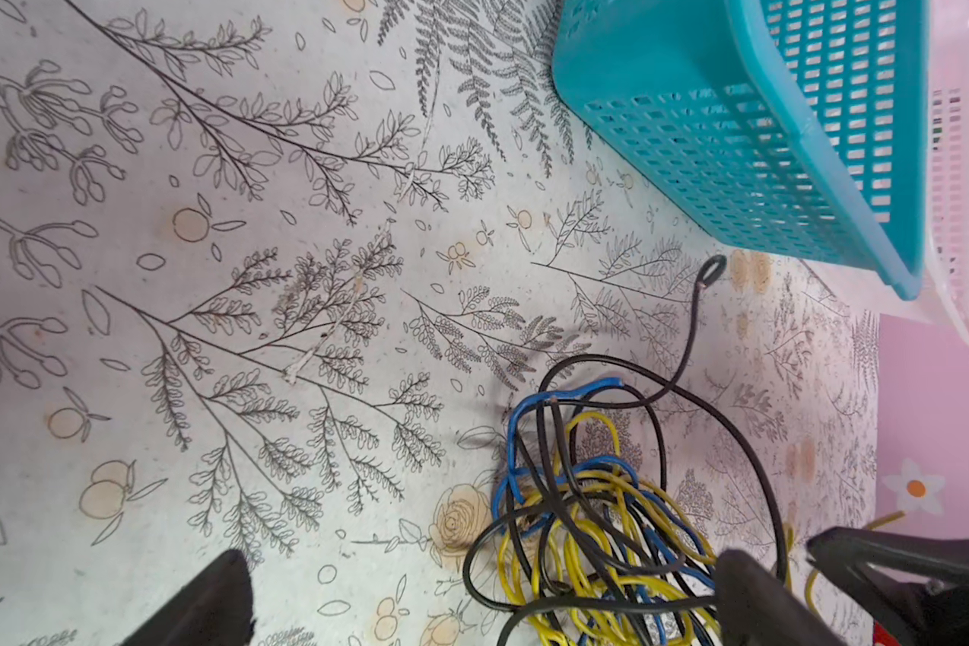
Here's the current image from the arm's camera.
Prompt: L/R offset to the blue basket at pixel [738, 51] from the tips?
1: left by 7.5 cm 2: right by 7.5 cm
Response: 2: right by 7.5 cm

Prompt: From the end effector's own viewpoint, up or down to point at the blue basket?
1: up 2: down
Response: 1: up

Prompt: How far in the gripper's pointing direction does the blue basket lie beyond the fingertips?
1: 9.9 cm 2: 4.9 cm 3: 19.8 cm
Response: 1: 9.9 cm

